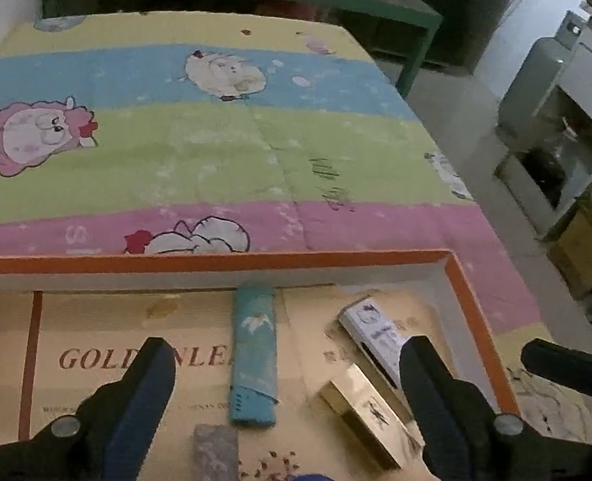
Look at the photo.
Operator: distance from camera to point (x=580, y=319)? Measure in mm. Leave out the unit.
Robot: 1048
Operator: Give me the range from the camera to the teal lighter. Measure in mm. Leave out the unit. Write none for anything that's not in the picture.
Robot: 203
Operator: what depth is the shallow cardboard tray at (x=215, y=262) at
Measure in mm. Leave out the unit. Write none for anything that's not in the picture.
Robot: 220
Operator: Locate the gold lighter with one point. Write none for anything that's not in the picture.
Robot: (x=362, y=414)
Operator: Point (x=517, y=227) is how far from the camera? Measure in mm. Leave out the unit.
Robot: 1240
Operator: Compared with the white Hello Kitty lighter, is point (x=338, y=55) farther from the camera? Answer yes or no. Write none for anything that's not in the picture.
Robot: yes
